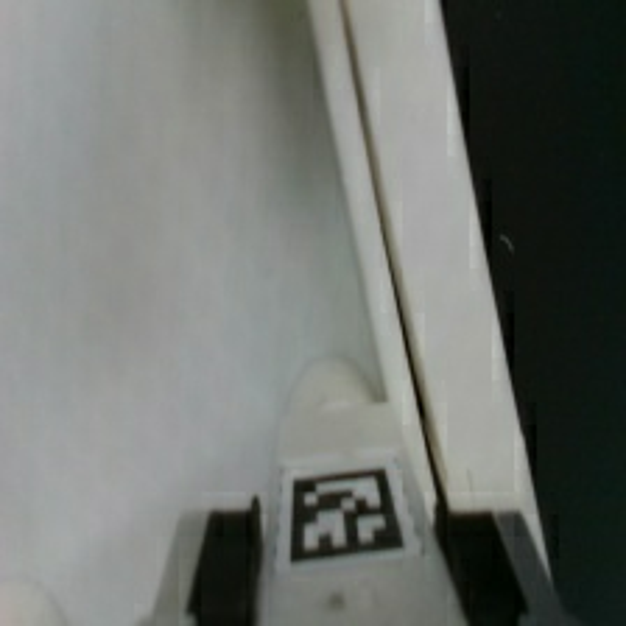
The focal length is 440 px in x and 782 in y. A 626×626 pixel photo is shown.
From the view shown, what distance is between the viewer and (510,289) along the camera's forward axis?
14.0 cm

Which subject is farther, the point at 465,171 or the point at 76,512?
the point at 76,512

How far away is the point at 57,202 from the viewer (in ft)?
0.443

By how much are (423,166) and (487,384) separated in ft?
0.119

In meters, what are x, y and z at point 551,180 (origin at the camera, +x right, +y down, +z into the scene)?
(0.072, -0.022, 0.136)

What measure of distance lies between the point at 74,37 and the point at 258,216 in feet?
0.198

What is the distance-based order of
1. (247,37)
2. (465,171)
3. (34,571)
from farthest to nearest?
(34,571) > (247,37) > (465,171)

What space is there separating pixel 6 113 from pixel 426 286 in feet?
0.411

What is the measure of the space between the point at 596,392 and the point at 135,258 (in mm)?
149

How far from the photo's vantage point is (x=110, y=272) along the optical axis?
0.138 meters

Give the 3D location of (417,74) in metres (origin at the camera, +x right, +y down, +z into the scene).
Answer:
(0.024, -0.031, 0.106)

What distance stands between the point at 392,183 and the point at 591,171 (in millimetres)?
71

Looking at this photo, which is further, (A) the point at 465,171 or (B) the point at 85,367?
(B) the point at 85,367

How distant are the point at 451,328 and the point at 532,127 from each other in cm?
5.0

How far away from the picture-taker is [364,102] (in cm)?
10.7

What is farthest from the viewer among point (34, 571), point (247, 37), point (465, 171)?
point (34, 571)

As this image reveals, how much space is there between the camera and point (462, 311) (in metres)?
0.113

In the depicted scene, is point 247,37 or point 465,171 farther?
point 247,37

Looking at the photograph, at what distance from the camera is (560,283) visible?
0.458 feet

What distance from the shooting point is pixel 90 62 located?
13.0 centimetres

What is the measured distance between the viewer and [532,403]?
5.67 inches

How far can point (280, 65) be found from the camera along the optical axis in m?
0.130

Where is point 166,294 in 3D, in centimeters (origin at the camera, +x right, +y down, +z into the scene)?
(-4.7, -0.2, 13.9)
